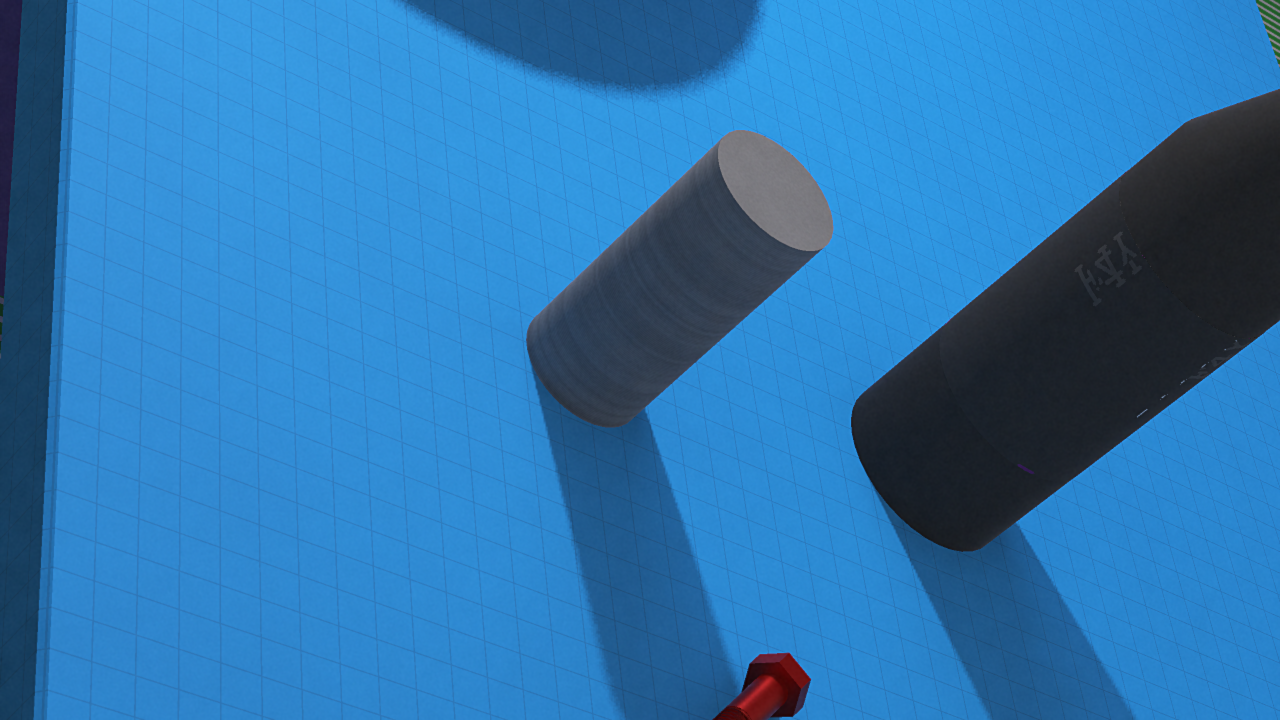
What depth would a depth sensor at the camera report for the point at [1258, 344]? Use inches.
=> 41.8
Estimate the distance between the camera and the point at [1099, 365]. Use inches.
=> 31.1
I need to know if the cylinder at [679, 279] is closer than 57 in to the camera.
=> yes
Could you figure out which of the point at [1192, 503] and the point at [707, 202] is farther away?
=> point at [1192, 503]
